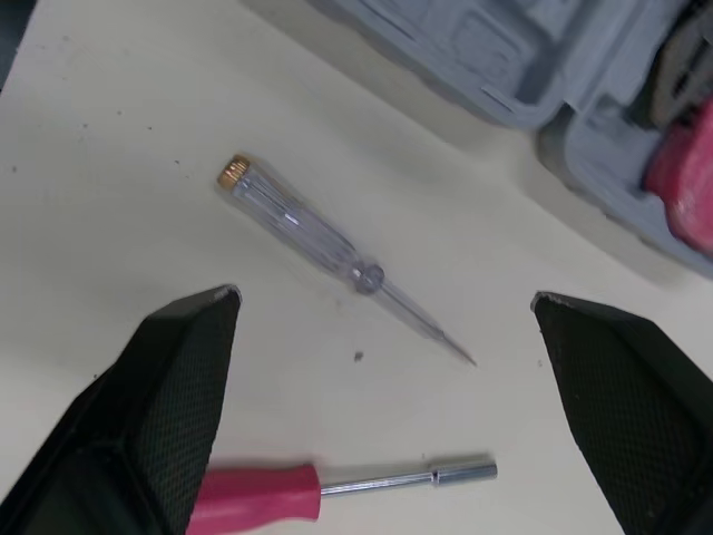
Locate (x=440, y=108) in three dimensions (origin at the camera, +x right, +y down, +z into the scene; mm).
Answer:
(29, -57, 153)

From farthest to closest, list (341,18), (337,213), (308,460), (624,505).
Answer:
(308,460)
(337,213)
(341,18)
(624,505)

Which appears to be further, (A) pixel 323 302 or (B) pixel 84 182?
(A) pixel 323 302

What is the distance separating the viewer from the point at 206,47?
0.436 feet

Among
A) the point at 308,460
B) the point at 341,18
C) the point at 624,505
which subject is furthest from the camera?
the point at 308,460

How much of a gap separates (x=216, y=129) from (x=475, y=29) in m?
0.091

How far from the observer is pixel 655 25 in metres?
0.153

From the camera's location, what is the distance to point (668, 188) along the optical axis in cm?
17.0

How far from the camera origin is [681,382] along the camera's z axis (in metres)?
0.062

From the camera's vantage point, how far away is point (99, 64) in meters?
0.128

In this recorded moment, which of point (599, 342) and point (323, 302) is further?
point (323, 302)

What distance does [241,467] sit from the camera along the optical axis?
176mm

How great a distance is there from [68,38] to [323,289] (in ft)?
0.360

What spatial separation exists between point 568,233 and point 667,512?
13.7 cm

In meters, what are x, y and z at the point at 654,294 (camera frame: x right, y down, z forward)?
(0.138, 0.011, 0.200)

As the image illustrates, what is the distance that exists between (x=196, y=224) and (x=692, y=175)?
0.612 feet

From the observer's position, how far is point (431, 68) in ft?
0.428

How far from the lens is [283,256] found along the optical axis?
156mm

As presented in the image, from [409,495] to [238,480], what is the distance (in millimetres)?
81

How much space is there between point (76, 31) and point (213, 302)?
0.101m

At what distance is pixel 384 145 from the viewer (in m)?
0.153

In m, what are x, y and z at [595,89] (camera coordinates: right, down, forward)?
(0.084, -0.064, 0.151)

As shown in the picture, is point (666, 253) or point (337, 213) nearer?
point (337, 213)
